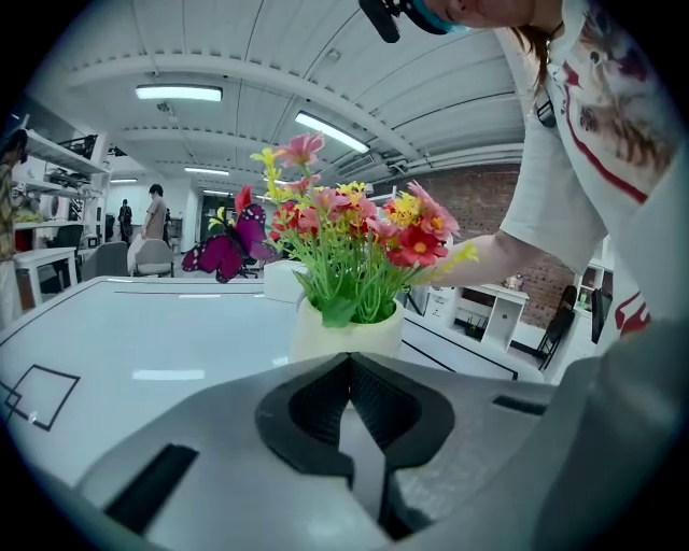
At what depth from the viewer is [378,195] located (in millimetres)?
3745

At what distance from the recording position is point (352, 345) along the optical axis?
0.352 ft

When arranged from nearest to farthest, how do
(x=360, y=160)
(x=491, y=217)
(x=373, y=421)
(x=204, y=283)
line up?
1. (x=373, y=421)
2. (x=204, y=283)
3. (x=491, y=217)
4. (x=360, y=160)

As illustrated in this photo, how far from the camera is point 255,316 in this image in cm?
25.1

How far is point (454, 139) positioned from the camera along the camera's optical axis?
6.325ft

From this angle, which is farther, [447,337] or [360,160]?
[360,160]

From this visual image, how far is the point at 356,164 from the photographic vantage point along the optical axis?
3.166 m

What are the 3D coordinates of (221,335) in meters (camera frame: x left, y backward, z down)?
(0.171, -0.182, 0.084)

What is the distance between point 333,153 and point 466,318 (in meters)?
4.157

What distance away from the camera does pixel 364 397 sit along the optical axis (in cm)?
8.5

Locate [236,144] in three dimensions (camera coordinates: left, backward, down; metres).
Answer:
(2.315, -2.488, -2.722)

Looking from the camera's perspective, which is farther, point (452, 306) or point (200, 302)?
point (452, 306)

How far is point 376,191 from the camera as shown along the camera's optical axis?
379.5 cm

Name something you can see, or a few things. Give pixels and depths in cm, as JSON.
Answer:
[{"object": "cream flower pot", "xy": [346, 331], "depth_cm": 10.6}]

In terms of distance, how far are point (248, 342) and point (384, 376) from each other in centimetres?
18.6

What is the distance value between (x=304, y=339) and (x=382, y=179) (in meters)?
4.197

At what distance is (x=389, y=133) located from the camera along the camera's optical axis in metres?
2.119
